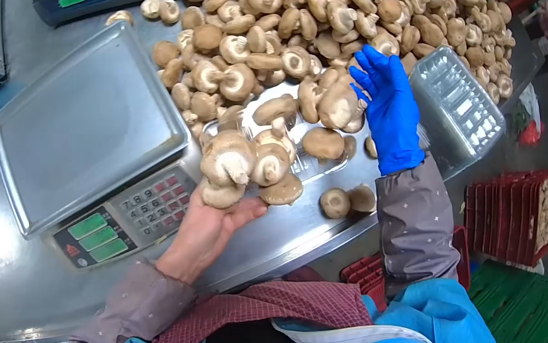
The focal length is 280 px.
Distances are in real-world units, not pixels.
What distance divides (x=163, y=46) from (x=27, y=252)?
1.772 ft

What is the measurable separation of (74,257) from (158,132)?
0.949 ft

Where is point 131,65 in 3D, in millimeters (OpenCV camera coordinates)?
(-208, -160, 358)

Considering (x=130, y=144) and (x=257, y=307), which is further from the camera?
(x=130, y=144)

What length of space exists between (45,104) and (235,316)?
0.435 metres

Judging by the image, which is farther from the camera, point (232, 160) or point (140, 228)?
point (140, 228)

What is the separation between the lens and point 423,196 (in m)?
0.297

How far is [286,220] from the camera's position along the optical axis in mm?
495

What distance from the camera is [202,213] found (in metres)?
0.305

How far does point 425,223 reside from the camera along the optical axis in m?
0.298

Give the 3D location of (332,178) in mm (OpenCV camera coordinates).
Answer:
(110, 14, 517)

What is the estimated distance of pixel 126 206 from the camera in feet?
1.271

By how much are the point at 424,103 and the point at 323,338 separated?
1.242 ft

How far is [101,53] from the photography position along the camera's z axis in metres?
0.353

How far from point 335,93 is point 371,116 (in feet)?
0.213

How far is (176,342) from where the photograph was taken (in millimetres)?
243

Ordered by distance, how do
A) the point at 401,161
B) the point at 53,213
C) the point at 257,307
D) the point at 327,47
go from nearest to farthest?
the point at 257,307 → the point at 401,161 → the point at 53,213 → the point at 327,47

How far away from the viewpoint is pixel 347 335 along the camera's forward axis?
6.55 inches

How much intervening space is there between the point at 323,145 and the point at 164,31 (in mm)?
393

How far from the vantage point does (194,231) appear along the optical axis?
292 millimetres

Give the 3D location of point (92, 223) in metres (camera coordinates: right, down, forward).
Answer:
(-0.289, 0.091, 0.381)

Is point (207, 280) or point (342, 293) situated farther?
point (207, 280)

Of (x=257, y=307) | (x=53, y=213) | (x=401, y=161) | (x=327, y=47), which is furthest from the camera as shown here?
(x=327, y=47)
